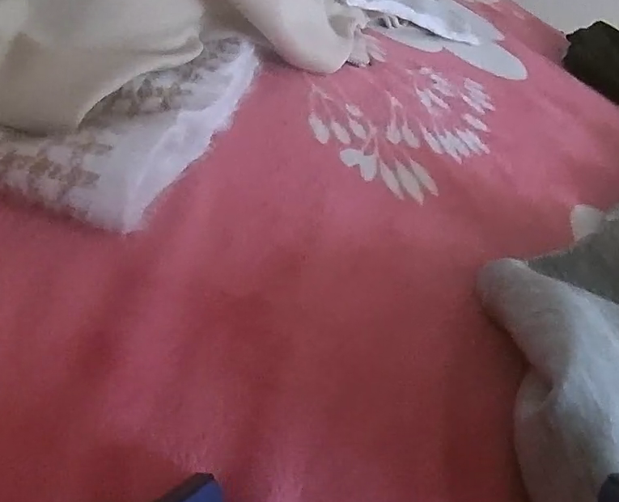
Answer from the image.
Is point (85, 364) at less than 7 cm from the camera? Format: JSON

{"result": false}

Would point (430, 370) be farther from the viewpoint than point (281, 86)? Format: JSON

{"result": false}

What's the straight distance from point (69, 129) over to point (132, 198) in centimetres? Format: JSON

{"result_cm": 4.1}

